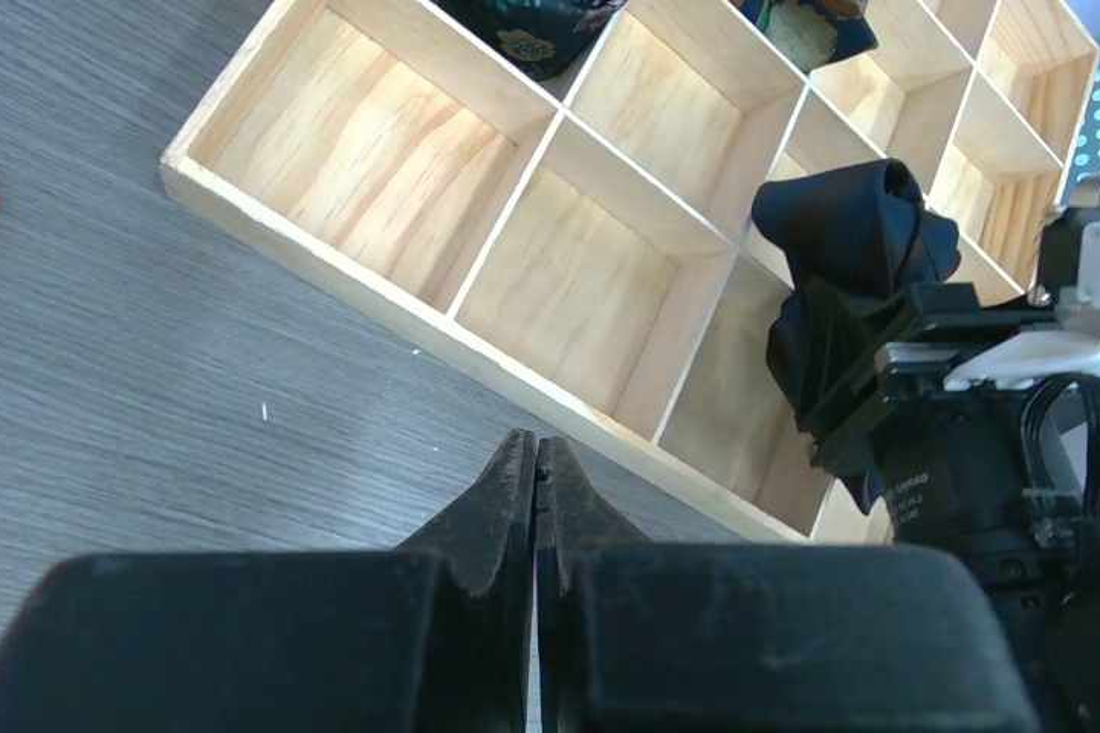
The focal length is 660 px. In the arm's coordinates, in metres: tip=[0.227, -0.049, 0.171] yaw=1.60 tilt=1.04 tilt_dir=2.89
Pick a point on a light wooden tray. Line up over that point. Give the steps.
Light wooden tray: pixel (384, 118)
Going straight down, the gripper lands at: (381, 444)
Error right in the picture ≈ -0.005 m
Error up in the picture ≈ 0.146 m
Picture right, in the arm's axes = (cos(yaw), sin(yaw)) = (cos(1.60), sin(1.60)) = (-0.029, 1.000)
Picture up, in the arm's axes = (-sin(yaw), cos(yaw)) = (-1.000, -0.029)
Move = error right × picture right + error up × picture up = -0.005 × (-0.029, 1.000) + 0.146 × (-1.000, -0.029) = (-0.146, -0.009) m
Target = tip + move = (0.227, -0.049) + (-0.146, -0.009) = (0.081, -0.058) m
Length of the move = √((-0.146)² + (-0.009)²) = 0.146 m
Already lined up (within 0.02 m)? 0.146 ≥ 0.02, so no
